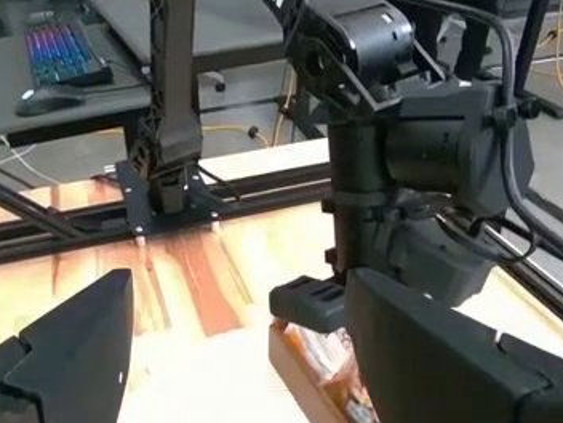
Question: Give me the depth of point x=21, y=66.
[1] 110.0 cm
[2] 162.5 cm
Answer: 1

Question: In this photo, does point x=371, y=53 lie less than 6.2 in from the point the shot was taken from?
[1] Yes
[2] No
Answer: 2

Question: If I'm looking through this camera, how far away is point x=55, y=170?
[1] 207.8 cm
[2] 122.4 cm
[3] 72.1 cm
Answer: 1

